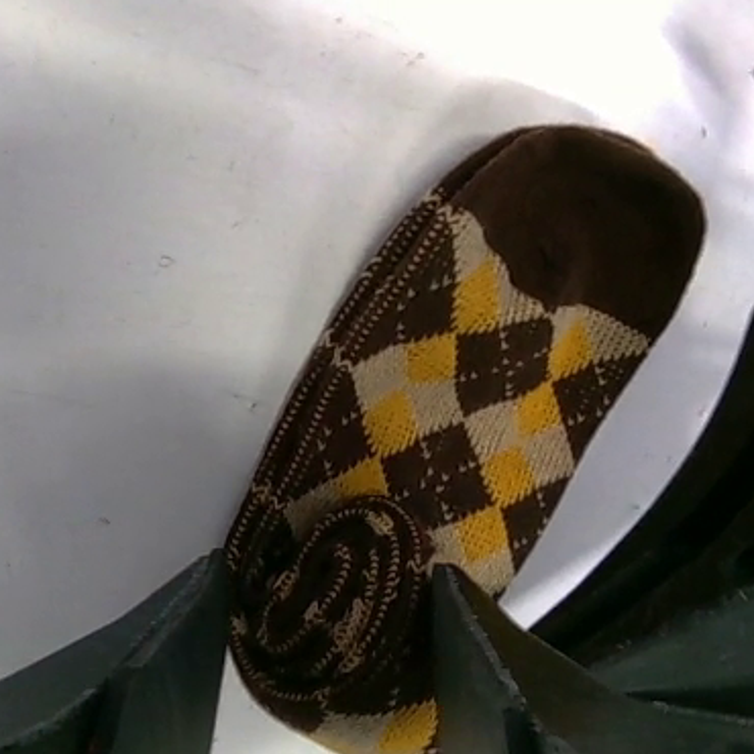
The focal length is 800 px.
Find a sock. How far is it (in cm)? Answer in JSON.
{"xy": [455, 390], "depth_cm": 17.6}
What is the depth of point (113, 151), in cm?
12.3
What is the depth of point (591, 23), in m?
0.168
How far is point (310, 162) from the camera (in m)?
0.143
